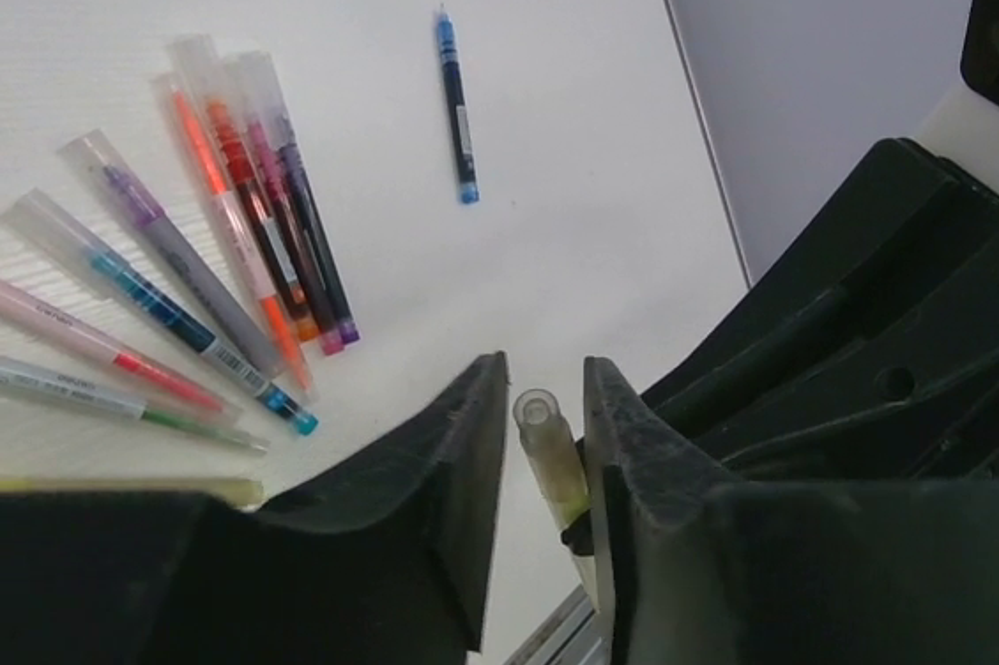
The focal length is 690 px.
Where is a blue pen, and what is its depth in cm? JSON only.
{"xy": [38, 216], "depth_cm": 24.6}
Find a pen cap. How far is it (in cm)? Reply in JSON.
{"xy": [89, 154], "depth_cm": 26.1}
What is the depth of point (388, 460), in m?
0.09
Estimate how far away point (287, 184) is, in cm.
31.8
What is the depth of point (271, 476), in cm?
29.5
